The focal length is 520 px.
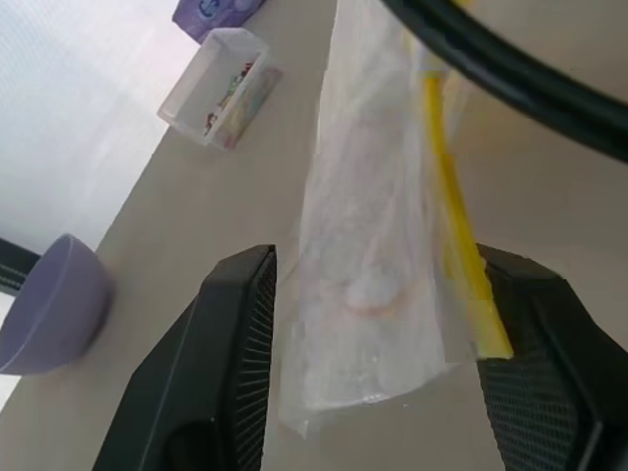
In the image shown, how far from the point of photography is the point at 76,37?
739 millimetres

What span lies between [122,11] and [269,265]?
795mm

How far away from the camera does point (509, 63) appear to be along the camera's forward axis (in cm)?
6.0

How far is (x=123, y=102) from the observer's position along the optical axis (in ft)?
2.597

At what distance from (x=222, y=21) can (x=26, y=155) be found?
0.372 meters

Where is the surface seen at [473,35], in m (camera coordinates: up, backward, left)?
(0.025, -0.063, -0.020)

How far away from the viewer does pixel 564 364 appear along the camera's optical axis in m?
0.064

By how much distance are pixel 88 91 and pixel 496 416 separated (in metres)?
0.814

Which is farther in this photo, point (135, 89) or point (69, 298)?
point (135, 89)

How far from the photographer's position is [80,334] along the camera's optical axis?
0.470 meters

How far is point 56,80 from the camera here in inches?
29.26

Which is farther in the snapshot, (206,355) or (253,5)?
(253,5)

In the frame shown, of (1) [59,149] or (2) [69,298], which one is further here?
(1) [59,149]

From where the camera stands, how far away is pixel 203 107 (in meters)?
0.510

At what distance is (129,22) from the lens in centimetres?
76.5

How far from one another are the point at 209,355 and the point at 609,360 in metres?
0.050

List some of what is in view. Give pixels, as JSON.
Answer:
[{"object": "clear plastic bag", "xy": [387, 230]}]

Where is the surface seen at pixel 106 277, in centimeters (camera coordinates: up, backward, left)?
(-4.1, -50.5, 20.1)
